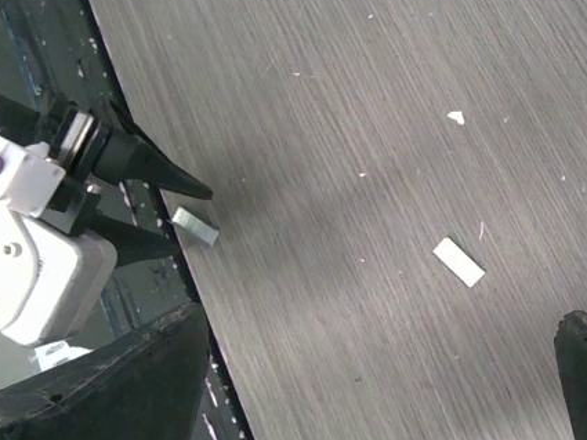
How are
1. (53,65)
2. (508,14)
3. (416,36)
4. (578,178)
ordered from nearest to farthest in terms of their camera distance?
(578,178)
(508,14)
(416,36)
(53,65)

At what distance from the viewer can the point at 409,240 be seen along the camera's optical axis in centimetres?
33.1

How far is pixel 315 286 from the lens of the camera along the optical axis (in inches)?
13.92

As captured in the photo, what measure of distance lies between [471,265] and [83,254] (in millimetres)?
194

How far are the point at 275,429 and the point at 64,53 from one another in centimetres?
30.3

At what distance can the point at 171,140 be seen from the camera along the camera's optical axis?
0.410 metres

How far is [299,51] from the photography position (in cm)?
37.6

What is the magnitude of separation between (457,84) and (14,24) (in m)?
0.337

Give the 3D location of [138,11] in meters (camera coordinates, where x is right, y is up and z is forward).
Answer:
(-0.102, 0.141, 0.435)

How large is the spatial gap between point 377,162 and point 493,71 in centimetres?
8.2

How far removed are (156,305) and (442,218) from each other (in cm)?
19.4

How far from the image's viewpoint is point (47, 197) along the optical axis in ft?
0.701

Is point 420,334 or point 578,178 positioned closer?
point 578,178

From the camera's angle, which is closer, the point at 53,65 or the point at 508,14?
the point at 508,14

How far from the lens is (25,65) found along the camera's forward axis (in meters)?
0.472

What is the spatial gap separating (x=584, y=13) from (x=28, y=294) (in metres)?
0.291

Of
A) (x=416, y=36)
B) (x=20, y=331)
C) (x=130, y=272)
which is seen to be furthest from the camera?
(x=130, y=272)

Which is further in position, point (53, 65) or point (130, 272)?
point (53, 65)

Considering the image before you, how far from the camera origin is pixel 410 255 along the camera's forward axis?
0.330m

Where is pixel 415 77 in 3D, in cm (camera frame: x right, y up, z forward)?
(7.0, 8.2, 34.1)

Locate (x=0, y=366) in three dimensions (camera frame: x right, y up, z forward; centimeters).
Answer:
(-20.3, -10.4, 45.2)

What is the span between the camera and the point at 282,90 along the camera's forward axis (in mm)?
378

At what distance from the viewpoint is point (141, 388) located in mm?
116
